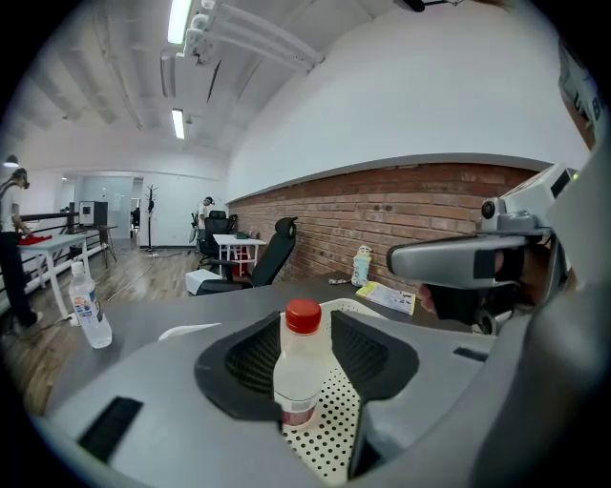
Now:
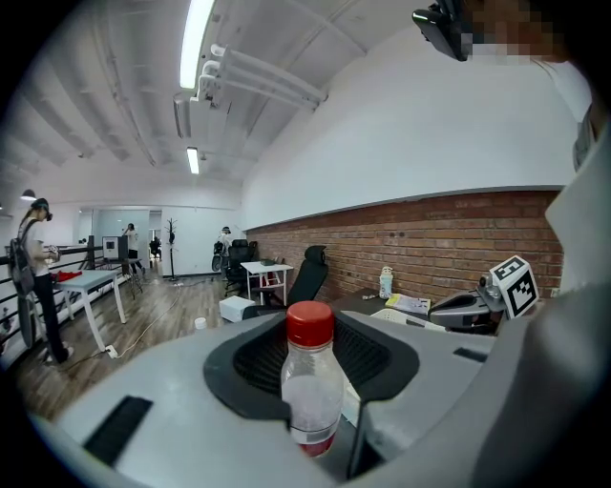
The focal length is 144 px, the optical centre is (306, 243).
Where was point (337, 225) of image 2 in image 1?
[315, 195]
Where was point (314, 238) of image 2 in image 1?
[289, 211]
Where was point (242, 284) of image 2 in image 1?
[216, 258]
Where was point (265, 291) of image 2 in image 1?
[229, 264]
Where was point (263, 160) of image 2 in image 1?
[252, 127]
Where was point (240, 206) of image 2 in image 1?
[225, 177]
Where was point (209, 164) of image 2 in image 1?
[196, 129]
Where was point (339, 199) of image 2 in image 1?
[318, 162]
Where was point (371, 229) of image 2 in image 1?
[352, 200]
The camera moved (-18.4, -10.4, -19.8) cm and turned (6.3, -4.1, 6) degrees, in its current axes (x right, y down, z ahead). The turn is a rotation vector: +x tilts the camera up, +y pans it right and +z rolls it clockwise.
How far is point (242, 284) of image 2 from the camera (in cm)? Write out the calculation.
In image 1: (216, 258)
Lens distortion: too large to triangulate
Depth ≈ 283.3 cm
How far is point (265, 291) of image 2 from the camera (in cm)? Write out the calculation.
In image 1: (229, 264)
Lens distortion: too large to triangulate
Depth ≈ 146.1 cm
